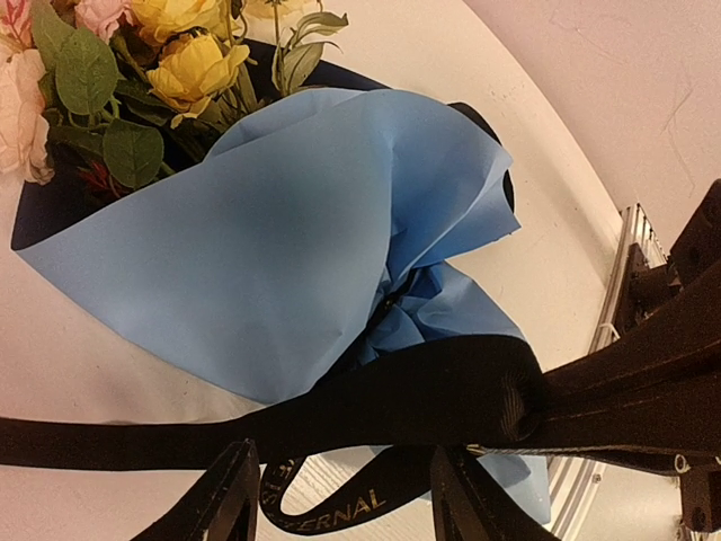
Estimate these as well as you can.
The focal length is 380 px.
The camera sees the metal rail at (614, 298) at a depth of 42 centimeters.
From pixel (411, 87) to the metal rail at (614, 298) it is 37 centimeters.
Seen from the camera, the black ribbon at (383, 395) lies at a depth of 9 centimeters.
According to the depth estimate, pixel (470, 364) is 8 centimeters from the camera.
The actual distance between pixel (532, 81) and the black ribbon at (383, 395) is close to 60 centimeters.
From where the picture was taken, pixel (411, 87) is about 35 centimeters away.
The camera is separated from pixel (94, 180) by 16 centimeters.
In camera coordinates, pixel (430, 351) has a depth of 9 centimeters.
